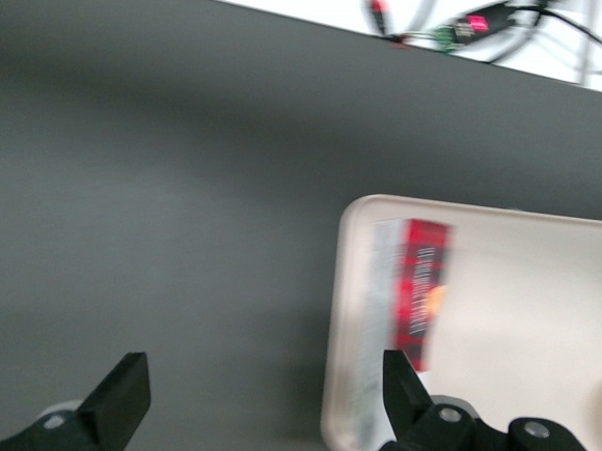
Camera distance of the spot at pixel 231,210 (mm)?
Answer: ~412 mm
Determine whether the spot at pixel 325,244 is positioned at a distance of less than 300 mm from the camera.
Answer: no
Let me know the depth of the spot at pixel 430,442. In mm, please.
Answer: ~92 mm
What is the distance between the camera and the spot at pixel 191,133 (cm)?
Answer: ~41.0 cm
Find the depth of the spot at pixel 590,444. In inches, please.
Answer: ~17.7 in
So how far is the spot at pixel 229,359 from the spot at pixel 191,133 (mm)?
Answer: ~234 mm
